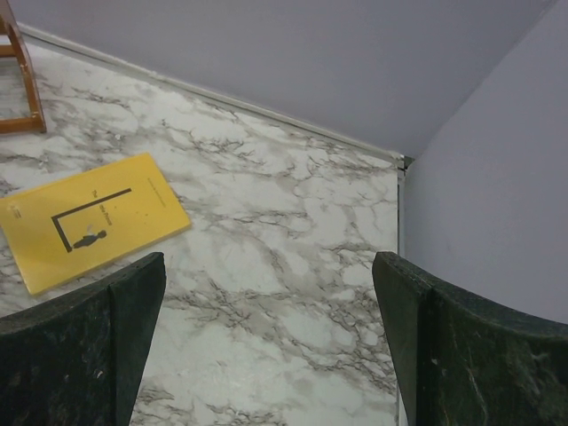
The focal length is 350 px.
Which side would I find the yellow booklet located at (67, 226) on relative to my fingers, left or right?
left
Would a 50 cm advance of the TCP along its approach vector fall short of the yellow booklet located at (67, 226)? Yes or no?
No.
